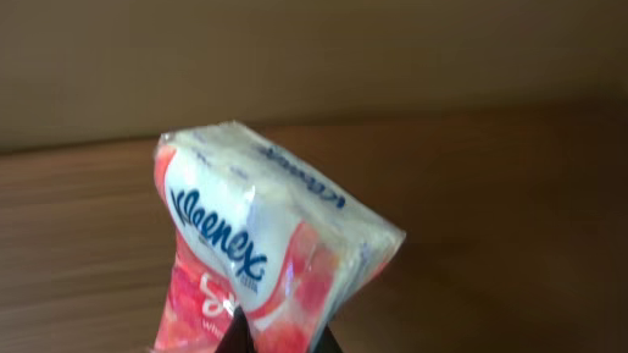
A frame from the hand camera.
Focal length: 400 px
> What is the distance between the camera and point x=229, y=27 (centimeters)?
Maybe 23.0 centimeters.
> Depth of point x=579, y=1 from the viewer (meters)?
Around 0.332 meters.
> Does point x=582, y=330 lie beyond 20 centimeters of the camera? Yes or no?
Yes.
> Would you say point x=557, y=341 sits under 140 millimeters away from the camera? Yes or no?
No.
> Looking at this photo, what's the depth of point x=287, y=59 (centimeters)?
Approximately 27.1 centimeters.
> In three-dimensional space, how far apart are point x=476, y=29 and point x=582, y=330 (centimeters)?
Close to 25.3 centimeters.
